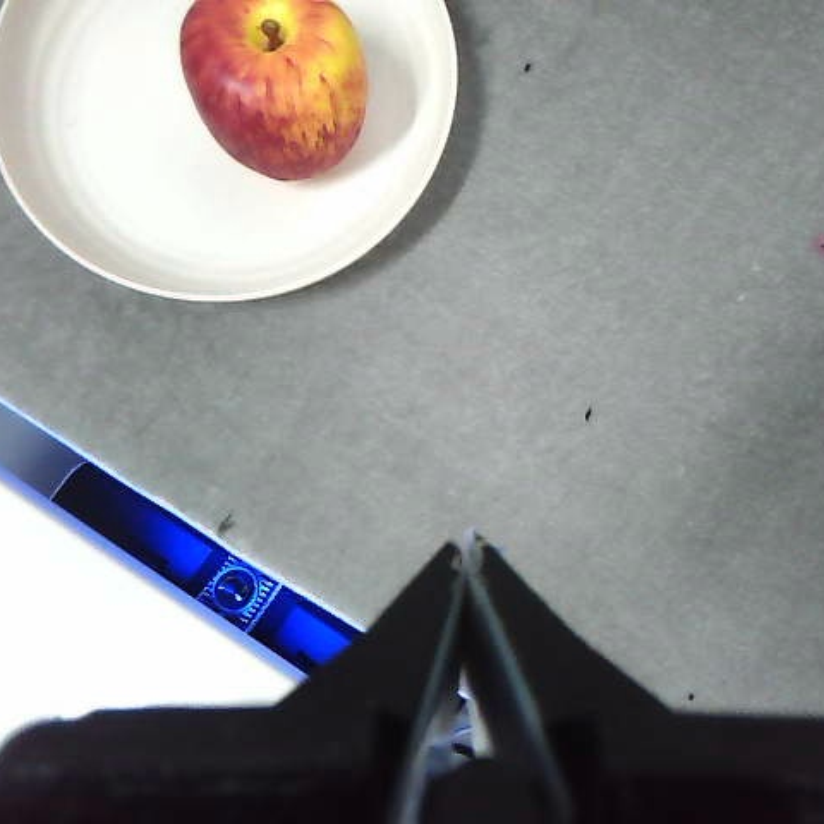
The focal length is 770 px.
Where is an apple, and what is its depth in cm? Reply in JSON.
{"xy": [275, 83], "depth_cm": 28.9}
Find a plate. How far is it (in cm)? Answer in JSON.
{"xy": [103, 155], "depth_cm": 34.8}
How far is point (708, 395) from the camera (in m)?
0.344
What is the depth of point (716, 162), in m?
0.359
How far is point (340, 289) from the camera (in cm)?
34.8
